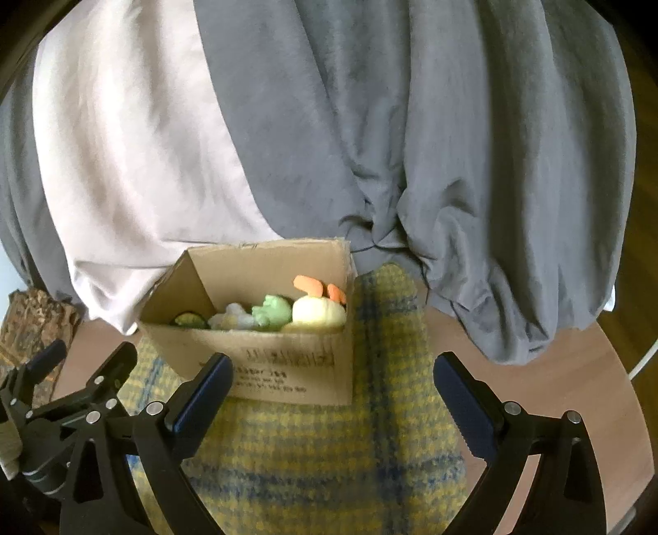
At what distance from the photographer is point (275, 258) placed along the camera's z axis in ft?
1.062

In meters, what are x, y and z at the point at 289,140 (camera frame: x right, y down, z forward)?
(-0.054, -0.180, 0.284)

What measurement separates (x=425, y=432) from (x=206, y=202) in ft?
1.457

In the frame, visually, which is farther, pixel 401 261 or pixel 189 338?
pixel 401 261

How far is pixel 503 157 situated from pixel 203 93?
0.469 meters

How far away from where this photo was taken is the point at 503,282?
336mm

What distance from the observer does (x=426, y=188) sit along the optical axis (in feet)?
0.887

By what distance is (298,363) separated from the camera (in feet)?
0.709

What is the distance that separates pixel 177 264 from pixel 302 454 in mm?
289

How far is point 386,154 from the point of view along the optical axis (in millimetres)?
329

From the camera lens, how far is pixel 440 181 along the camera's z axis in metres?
0.264

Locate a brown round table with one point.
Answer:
(592, 370)

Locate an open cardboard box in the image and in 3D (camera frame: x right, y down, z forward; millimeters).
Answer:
[287, 366], at (-41, 77, 222)

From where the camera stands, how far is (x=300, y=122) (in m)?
0.259

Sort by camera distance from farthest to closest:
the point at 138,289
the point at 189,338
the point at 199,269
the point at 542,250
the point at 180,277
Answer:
the point at 138,289 > the point at 199,269 > the point at 180,277 > the point at 542,250 > the point at 189,338

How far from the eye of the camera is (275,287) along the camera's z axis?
13.92 inches

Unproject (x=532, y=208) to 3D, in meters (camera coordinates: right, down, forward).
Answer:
(0.235, -0.087, 0.220)

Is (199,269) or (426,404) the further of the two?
(199,269)

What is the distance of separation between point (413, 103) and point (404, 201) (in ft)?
0.414
